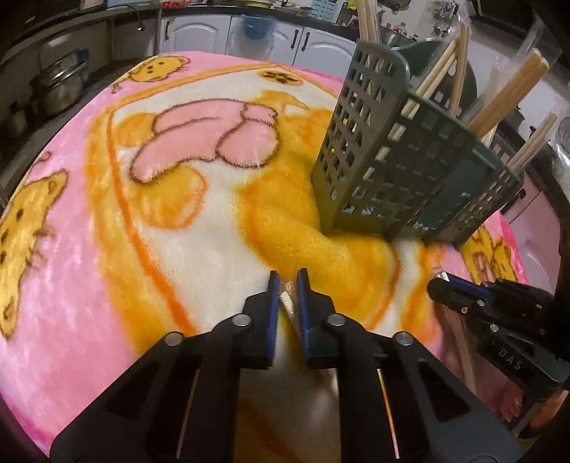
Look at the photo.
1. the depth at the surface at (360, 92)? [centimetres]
Roughly 10.3 cm from the viewpoint.
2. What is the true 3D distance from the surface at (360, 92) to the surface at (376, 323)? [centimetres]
Approximately 13.8 cm.
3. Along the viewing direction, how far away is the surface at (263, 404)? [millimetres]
Around 80 mm.
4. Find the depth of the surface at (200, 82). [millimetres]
It's about 269 mm away.
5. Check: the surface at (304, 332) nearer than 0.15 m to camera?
yep
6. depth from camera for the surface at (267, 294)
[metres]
Estimated at 0.097 m.
